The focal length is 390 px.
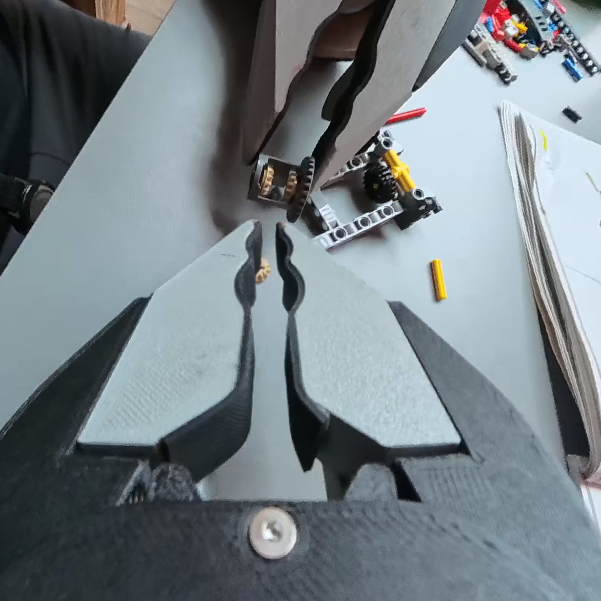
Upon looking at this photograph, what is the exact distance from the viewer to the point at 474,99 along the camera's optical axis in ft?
0.98

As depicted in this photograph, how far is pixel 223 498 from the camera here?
0.15 metres

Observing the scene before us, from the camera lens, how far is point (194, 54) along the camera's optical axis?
0.20m

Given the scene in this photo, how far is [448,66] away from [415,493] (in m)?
0.33

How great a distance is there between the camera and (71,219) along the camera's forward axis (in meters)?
0.15

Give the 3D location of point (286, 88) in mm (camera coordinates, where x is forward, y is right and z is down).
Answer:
(147, -6, -84)

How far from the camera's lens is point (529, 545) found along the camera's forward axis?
2.30 inches

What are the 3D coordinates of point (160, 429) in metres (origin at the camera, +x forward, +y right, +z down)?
(0.067, -0.024, 0.021)

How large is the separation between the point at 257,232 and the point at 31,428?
0.259 feet

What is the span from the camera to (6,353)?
0.13 metres

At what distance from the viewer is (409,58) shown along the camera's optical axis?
0.16 m

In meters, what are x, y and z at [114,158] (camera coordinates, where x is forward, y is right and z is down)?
(0.169, -0.087, -0.066)

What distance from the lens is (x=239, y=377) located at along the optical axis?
0.08 m

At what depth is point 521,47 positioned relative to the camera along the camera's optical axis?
13.55 inches
